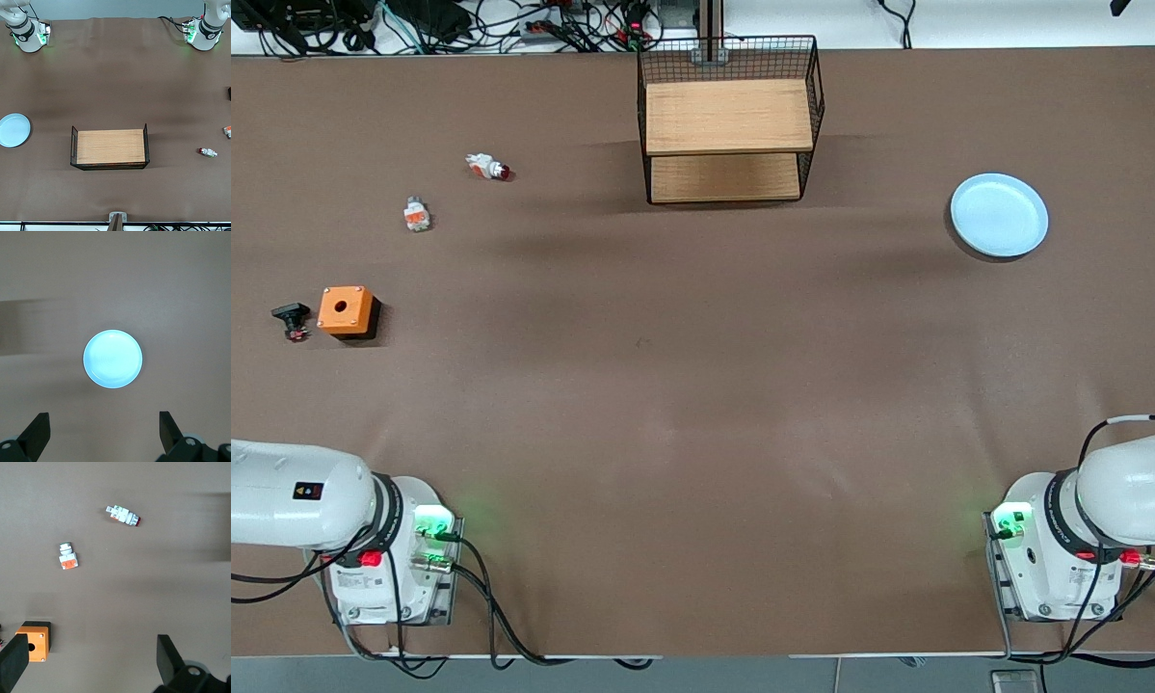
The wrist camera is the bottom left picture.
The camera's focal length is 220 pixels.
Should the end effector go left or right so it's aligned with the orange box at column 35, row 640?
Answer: left
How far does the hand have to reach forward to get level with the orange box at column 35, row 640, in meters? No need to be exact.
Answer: 0.34
